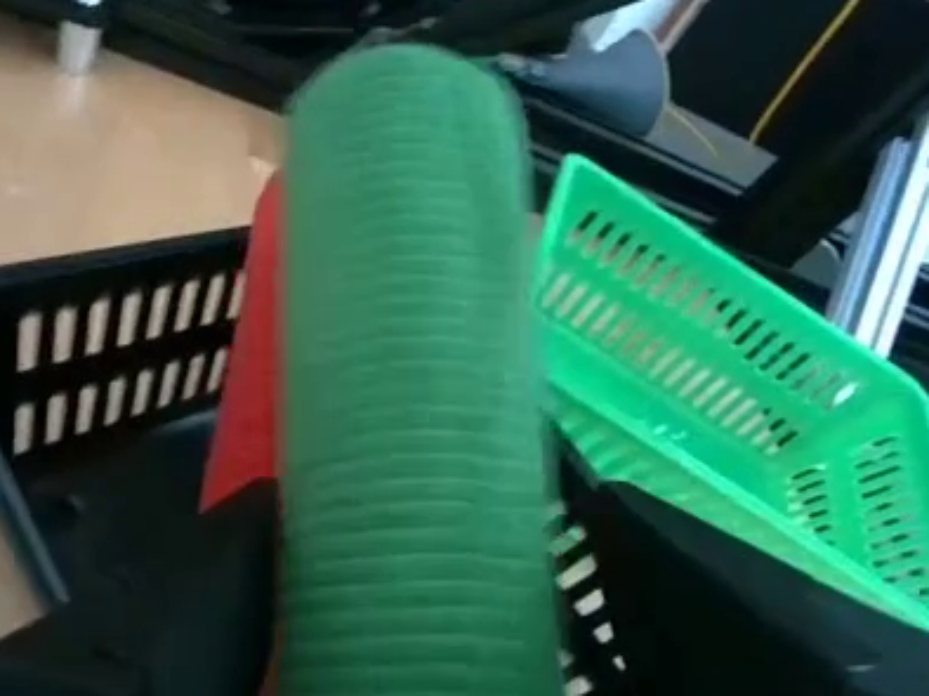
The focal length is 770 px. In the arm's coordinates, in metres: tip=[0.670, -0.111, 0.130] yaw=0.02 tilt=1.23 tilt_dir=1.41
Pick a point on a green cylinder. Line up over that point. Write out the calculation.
Green cylinder: pixel (411, 421)
Spot straight below the gripper: (430, 513)
Gap right in the picture ≈ -0.014 m
Gap up in the picture ≈ -0.004 m
Picture right, in the arm's axes = (cos(yaw), sin(yaw)) = (cos(0.02), sin(0.02)) = (1.000, 0.020)
Picture up, in the arm's axes = (-sin(yaw), cos(yaw)) = (-0.020, 1.000)
Move = gap right × picture right + gap up × picture up = -0.014 × (1.000, 0.020) + (-0.004) × (-0.020, 1.000) = (-0.014, -0.004) m
New position = tip + move = (0.670, -0.111) + (-0.014, -0.004) = (0.656, -0.115) m
Length of the move = √((-0.014)² + (-0.004)²) = 0.015 m
Already lined up (within 0.02 m)? 0.015 < 0.02, so yes
